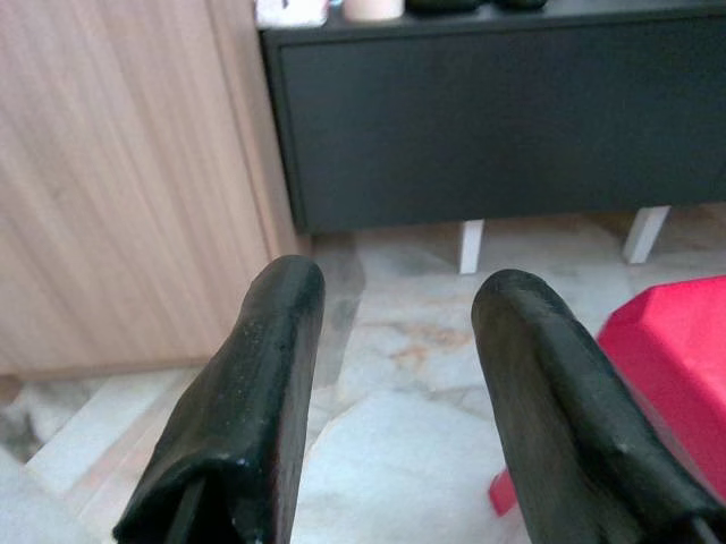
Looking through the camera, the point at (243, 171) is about 22.6 inches away.
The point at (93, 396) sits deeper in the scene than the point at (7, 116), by 13.9 inches.
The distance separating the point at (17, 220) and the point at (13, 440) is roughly 17.4 inches.
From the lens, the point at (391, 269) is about 43.9 inches away.
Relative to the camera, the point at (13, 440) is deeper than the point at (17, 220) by 7.9 inches.
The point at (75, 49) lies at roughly 18.4 inches from the camera.
